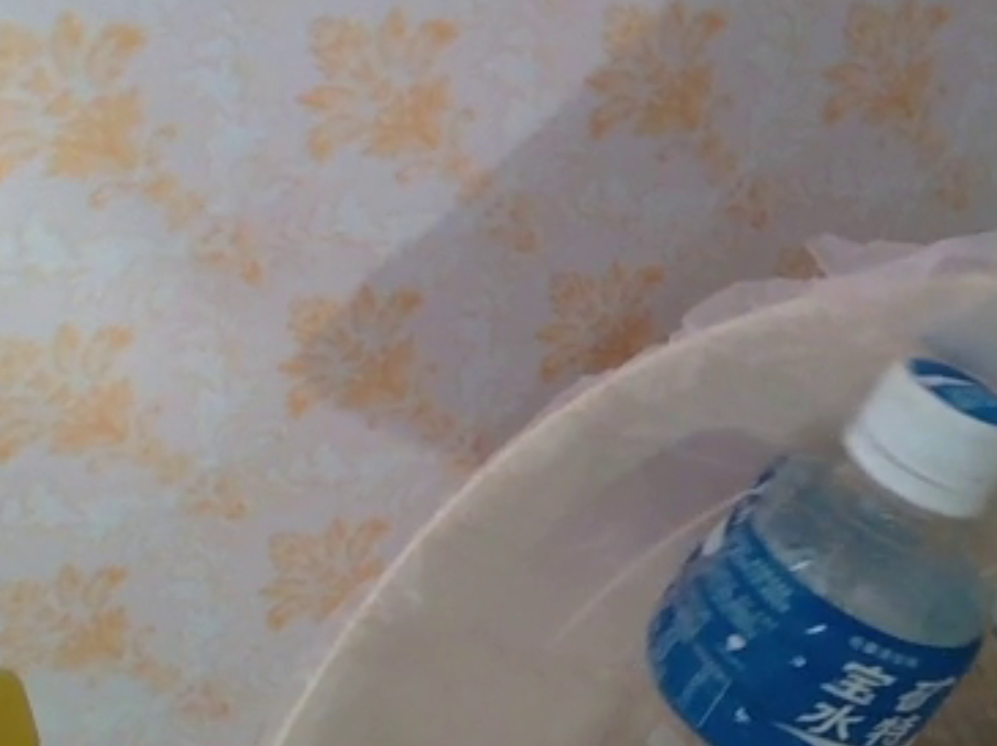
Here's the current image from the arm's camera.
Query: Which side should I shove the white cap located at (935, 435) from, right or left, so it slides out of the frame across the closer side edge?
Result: left
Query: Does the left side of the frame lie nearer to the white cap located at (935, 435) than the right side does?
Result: no
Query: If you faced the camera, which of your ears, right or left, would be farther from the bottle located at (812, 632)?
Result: right
